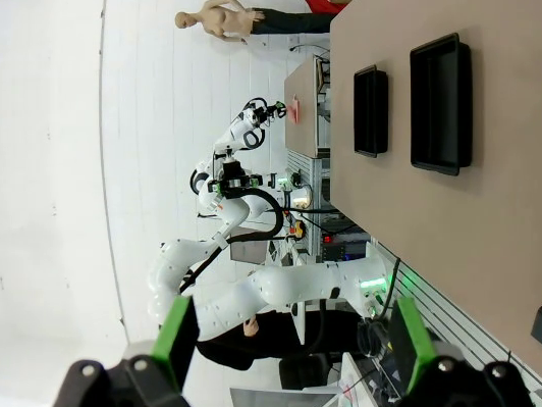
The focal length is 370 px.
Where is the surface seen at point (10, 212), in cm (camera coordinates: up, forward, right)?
(-10.5, 328.2, -286.2)

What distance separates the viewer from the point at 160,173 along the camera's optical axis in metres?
3.544

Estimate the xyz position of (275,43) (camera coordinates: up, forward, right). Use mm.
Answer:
(1629, 3471, 35)

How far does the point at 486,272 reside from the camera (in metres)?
0.405

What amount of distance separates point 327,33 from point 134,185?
253.3 cm

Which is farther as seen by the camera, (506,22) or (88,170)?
(88,170)

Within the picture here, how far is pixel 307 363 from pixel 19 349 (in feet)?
11.659

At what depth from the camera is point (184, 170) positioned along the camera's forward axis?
3.591 meters

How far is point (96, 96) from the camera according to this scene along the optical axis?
323.1 centimetres

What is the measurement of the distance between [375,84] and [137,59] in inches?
126.39

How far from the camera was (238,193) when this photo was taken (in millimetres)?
1039

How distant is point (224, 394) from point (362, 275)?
11.276 ft

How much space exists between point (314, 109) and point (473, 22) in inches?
65.00

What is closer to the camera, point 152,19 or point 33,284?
point 152,19

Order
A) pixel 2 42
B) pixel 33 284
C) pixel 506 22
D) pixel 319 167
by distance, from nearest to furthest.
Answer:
pixel 506 22
pixel 319 167
pixel 2 42
pixel 33 284

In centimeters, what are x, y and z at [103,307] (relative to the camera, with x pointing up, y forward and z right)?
(-115.8, 367.3, -188.2)

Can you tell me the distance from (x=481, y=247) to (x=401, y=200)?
0.828 feet

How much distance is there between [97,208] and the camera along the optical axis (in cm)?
346.4

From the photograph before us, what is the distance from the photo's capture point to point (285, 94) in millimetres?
2876

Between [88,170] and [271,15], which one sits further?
[88,170]

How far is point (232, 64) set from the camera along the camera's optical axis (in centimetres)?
344.7

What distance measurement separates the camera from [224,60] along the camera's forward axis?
3.424 metres

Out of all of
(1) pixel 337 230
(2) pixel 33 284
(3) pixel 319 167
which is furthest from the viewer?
(2) pixel 33 284
